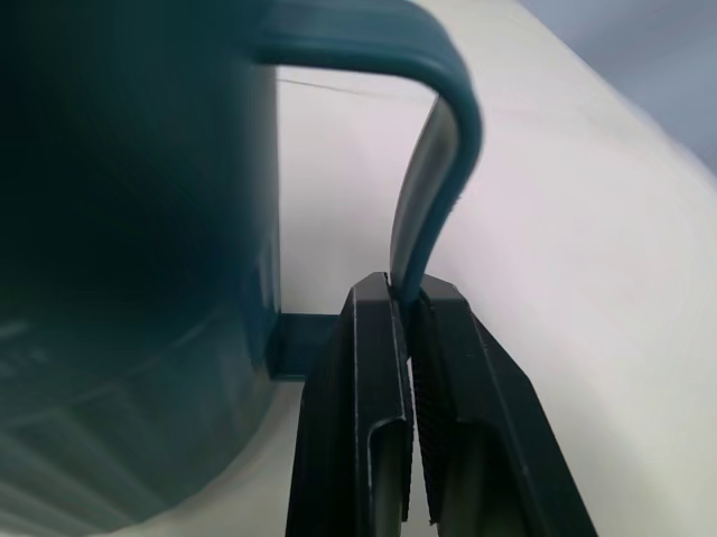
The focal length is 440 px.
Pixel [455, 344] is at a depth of 0.07 meters.
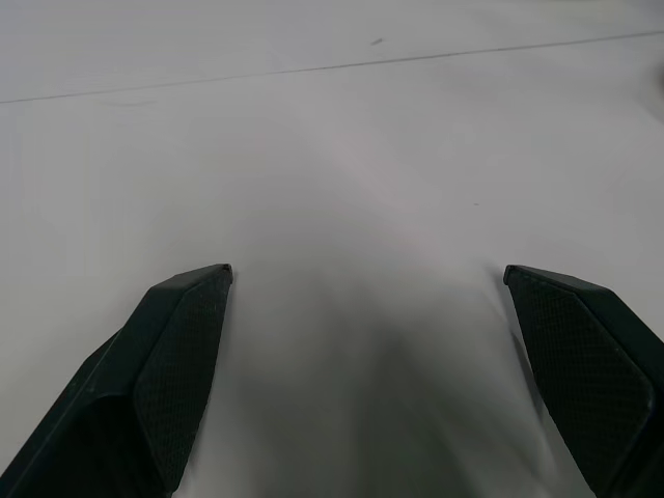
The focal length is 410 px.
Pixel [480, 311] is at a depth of 0.10 meters.
